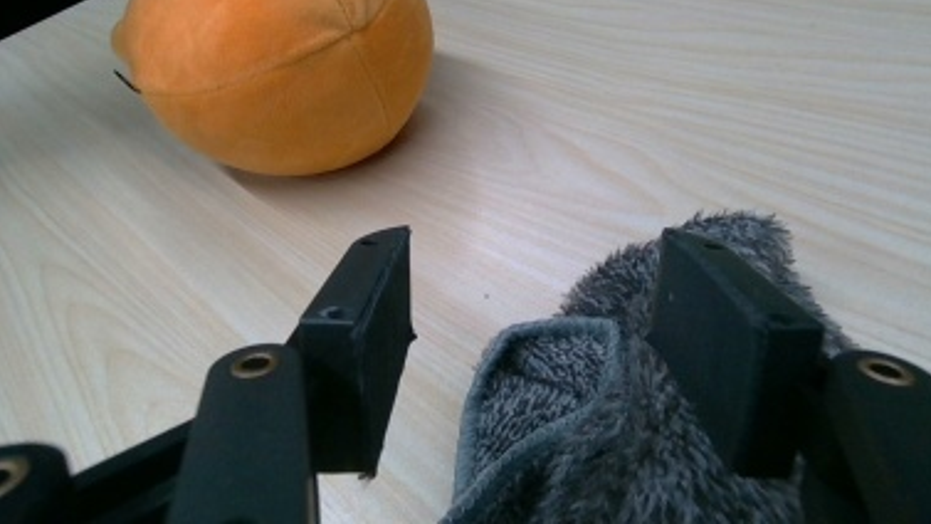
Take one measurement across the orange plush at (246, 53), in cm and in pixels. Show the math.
Physical span ≈ 13.6 cm
Endpoints: (117, 53), (430, 53)
Apparent span = 430 - 117 = 313 px
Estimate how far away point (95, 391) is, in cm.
19.6
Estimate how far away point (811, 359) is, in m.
0.069
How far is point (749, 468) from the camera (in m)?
0.074
